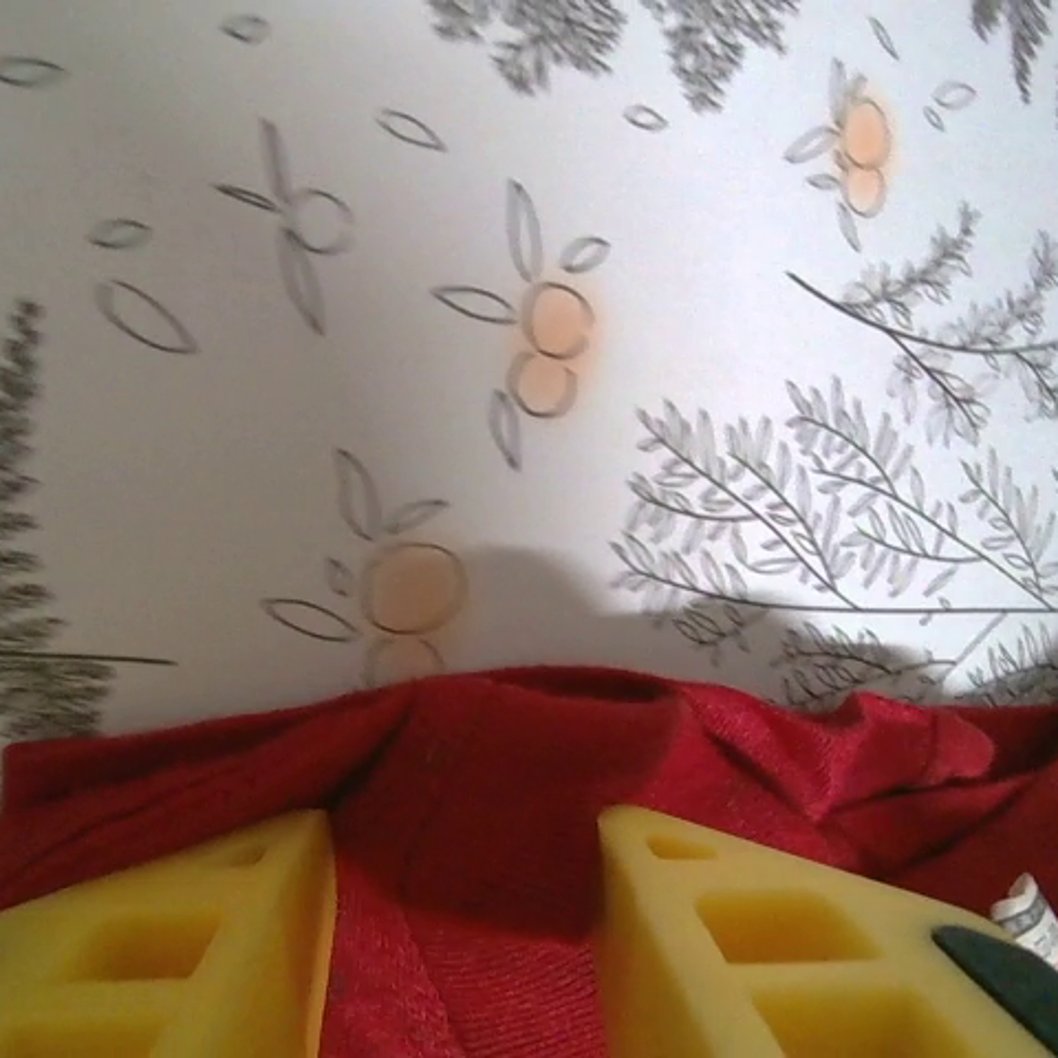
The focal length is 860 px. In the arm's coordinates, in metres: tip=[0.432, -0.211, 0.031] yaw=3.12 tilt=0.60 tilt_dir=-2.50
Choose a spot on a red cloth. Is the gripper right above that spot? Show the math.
Red cloth: pixel (466, 787)
Where the gripper would land: (458, 844)
Error right in the image ~ 0.000 m
Error up in the image ~ 0.007 m
Image right, in the arm's axes = (cos(yaw), sin(yaw)) = (cos(3.12), sin(3.12)) = (-1.000, 0.022)
Image up, in the arm's axes = (-sin(yaw), cos(yaw)) = (-0.022, -1.000)
Move = error right * image right + error up * image up = 0.000 * (-1.000, 0.022) + 0.007 * (-0.022, -1.000) = (0.000, -0.007) m
Goal = tip + move = (0.432, -0.211) + (0.000, -0.007) = (0.432, -0.218) m
Distance to move = sqrt(0.000**2 + (-0.007)**2) = 0.007 m
Lined up (within 0.02 m)? 0.007 < 0.02, so yes
